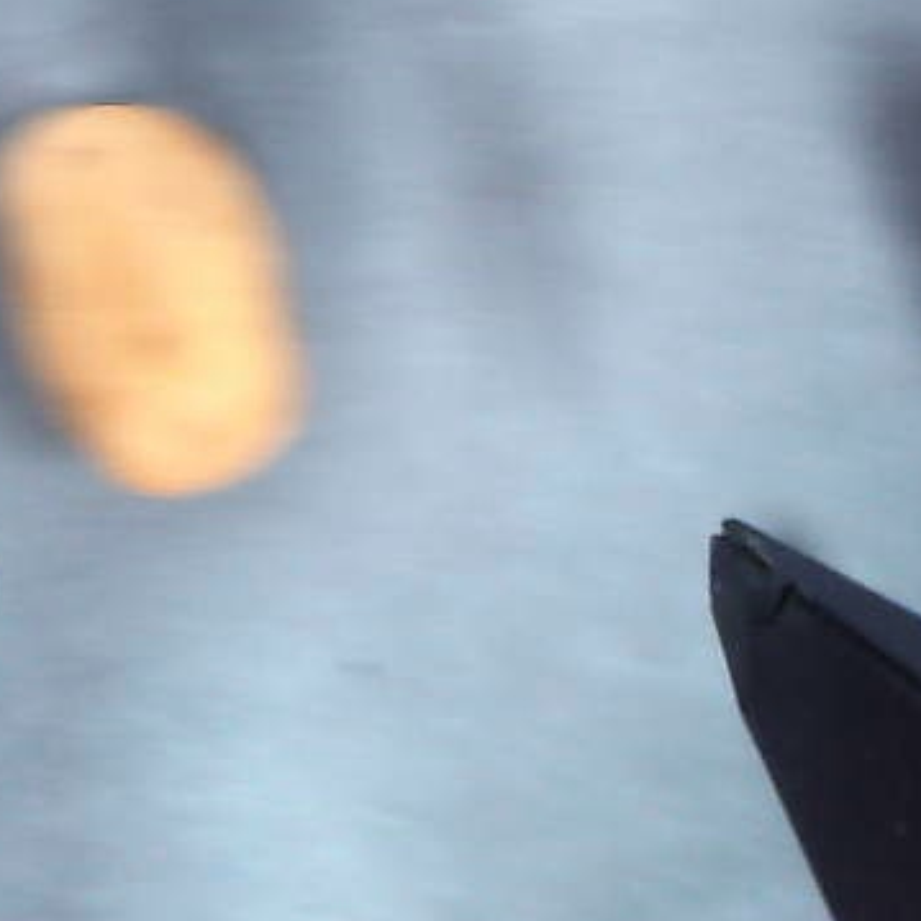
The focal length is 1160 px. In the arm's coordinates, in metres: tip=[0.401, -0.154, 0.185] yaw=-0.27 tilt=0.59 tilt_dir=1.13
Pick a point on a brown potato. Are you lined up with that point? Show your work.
Brown potato: at (134, 224)
Where the gripper would land: (279, 584)
Error right in the image ≈ -0.035 m
Error up in the image ≈ 0.077 m
Image right, in the arm's axes = (cos(yaw), sin(yaw)) = (cos(-0.27), sin(-0.27)) = (0.964, -0.267)
Image up, in the arm's axes = (-sin(yaw), cos(yaw)) = (0.267, 0.964)
Move = error right * image right + error up * image up = -0.035 * (0.964, -0.267) + 0.077 * (0.267, 0.964) = (-0.013, 0.084) m
New position = tip + move = (0.401, -0.154) + (-0.013, 0.084) = (0.388, -0.070) m
Length of the move = sqrt((-0.013)^2 + 0.084^2) = 0.085 m
Lined up (within 0.02 m)? 0.085 >= 0.02, so no
